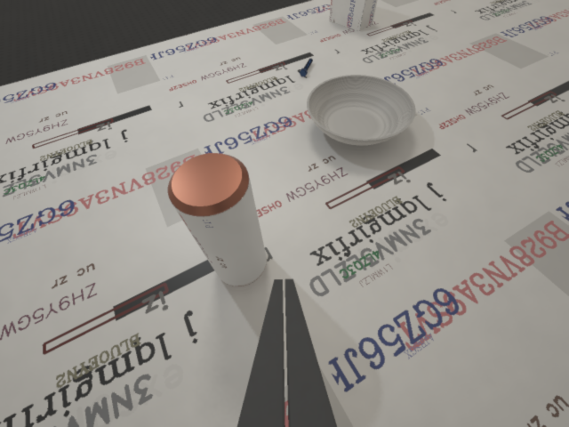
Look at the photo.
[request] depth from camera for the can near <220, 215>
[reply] 16.9 centimeters.
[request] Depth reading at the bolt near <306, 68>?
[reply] 47.6 centimeters.
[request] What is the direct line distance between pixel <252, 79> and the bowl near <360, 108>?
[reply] 19.6 centimeters.
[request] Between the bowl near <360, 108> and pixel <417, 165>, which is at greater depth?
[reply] The bowl near <360, 108>.
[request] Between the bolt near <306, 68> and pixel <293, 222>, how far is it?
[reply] 30.9 centimeters.
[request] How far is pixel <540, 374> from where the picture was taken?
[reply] 22.3 centimeters.
